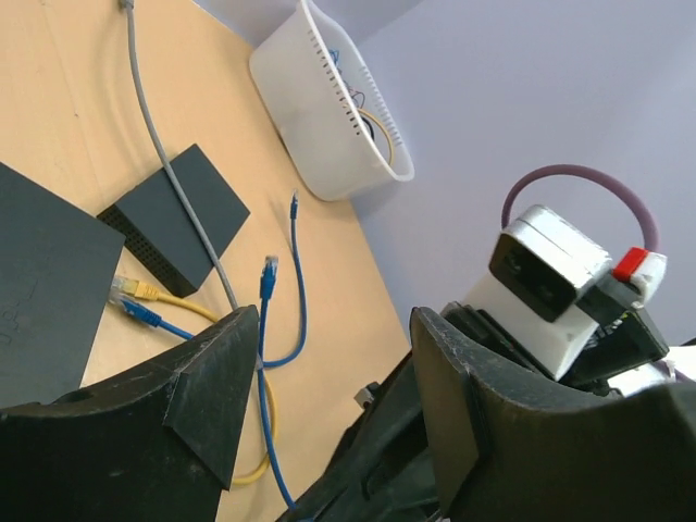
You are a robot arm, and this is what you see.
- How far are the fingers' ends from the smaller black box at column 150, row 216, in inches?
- around 10.9 inches
